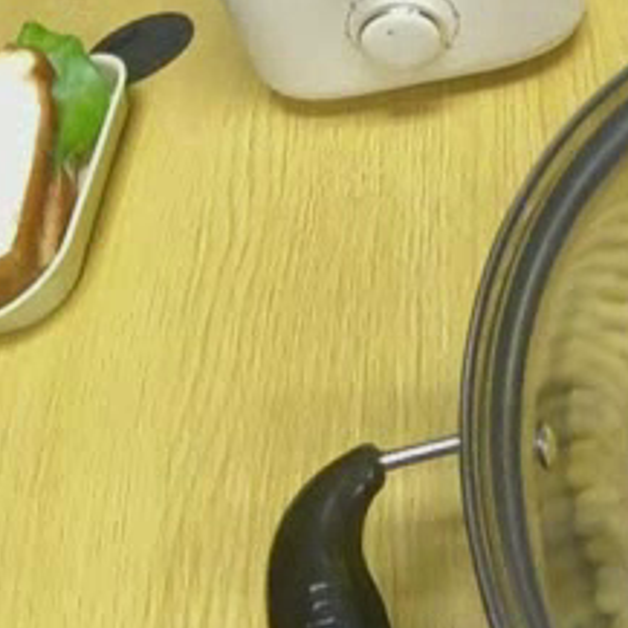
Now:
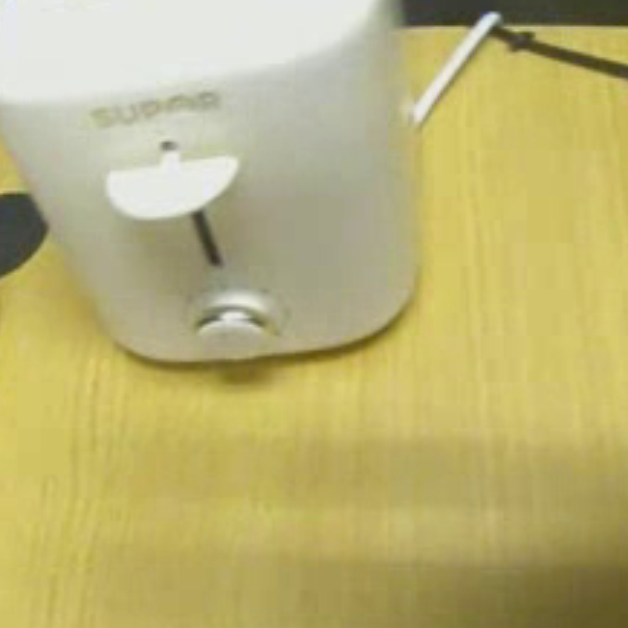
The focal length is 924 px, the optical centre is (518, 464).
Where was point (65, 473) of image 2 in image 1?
[221, 226]
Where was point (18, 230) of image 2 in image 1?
[165, 42]
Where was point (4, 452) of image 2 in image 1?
[150, 216]
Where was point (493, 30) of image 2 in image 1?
out of view
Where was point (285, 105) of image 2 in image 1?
out of view
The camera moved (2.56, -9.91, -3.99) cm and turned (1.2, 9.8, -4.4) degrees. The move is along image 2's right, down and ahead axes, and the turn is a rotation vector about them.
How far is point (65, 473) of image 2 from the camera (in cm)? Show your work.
In image 1: (221, 226)
Lens distortion: too large to triangulate
Depth by eye ≈ 31.6 cm
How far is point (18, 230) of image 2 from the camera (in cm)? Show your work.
In image 1: (165, 42)
Lens distortion: too large to triangulate
Depth by eye ≈ 37.2 cm
